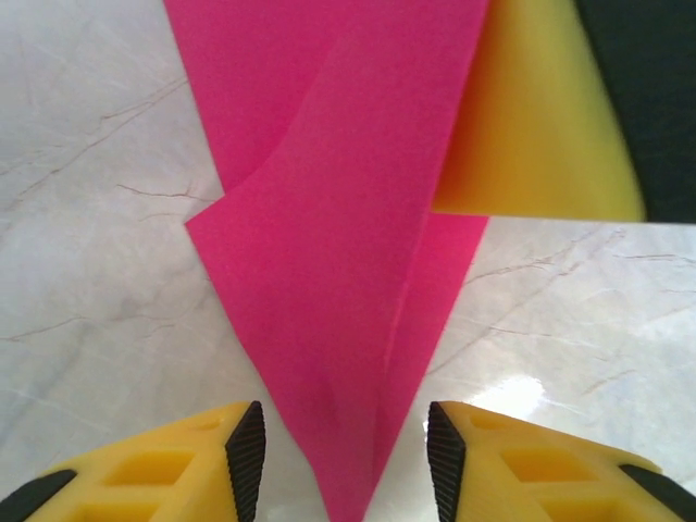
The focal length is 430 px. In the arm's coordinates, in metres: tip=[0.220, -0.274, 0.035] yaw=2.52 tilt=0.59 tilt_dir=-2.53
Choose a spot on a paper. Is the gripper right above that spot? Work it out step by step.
Paper: pixel (326, 272)
Going straight down, the gripper lands at: (333, 409)
Offset right in the image ≈ -0.004 m
Offset up in the image ≈ 0.033 m
Image right, in the arm's axes = (cos(yaw), sin(yaw)) = (cos(2.52), sin(2.52)) = (-0.813, 0.582)
Image up, in the arm's axes = (-sin(yaw), cos(yaw)) = (-0.582, -0.813)
Move = offset right × image right + offset up × image up = -0.004 × (-0.813, 0.582) + 0.033 × (-0.582, -0.813) = (-0.016, -0.029) m
Target = tip + move = (0.220, -0.274) + (-0.016, -0.029) = (0.204, -0.303) m
Length of the move = √((-0.016)² + (-0.029)²) = 0.033 m
Lined up (within 0.02 m)? 0.033 ≥ 0.02, so no
